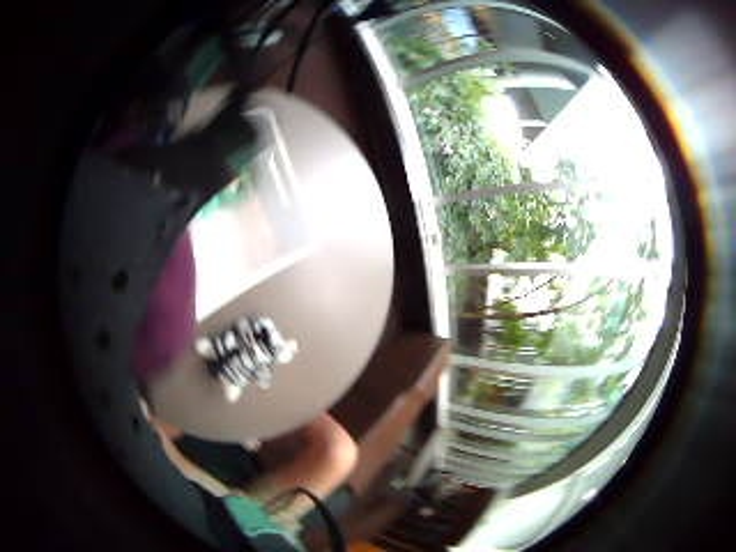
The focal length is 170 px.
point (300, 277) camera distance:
37 centimeters.
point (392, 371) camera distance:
105 centimeters.
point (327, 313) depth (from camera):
42 centimeters.
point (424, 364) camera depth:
105 centimeters.
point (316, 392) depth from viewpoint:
37 centimeters.
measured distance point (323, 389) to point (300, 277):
30 centimeters.
